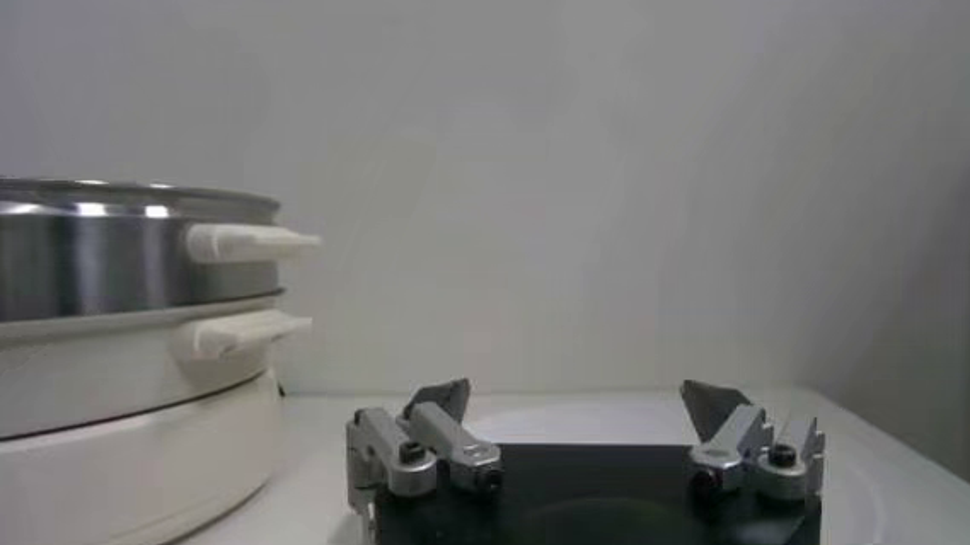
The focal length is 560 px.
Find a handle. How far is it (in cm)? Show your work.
Pixel: (217, 242)
Opposite edges: (186, 243), (319, 243)
Apparent span = 319 - 186 = 133 px
True span: about 8.7 cm
Depth = focal length * true span / apparent span = 560 * 8.7 / 133 = 36.6 cm
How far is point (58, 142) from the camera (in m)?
0.706
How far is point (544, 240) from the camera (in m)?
0.705
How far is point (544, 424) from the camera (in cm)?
55.6
